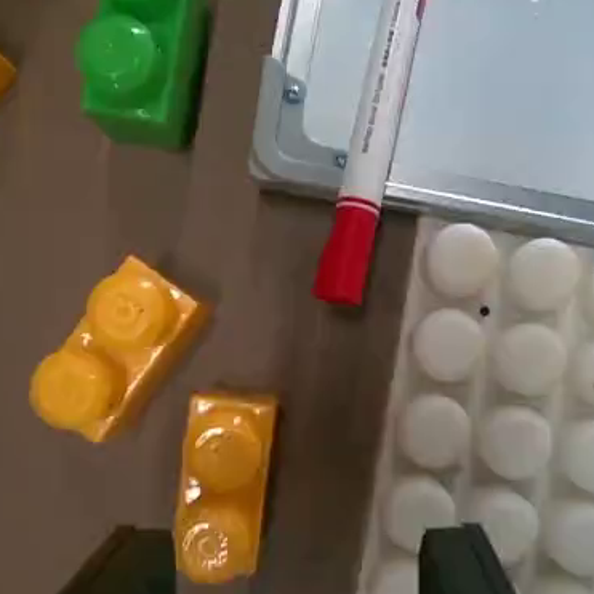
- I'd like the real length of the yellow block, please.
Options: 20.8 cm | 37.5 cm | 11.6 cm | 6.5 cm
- 6.5 cm
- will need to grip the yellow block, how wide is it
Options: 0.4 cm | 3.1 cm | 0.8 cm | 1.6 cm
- 3.1 cm
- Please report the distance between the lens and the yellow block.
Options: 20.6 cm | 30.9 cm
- 20.6 cm
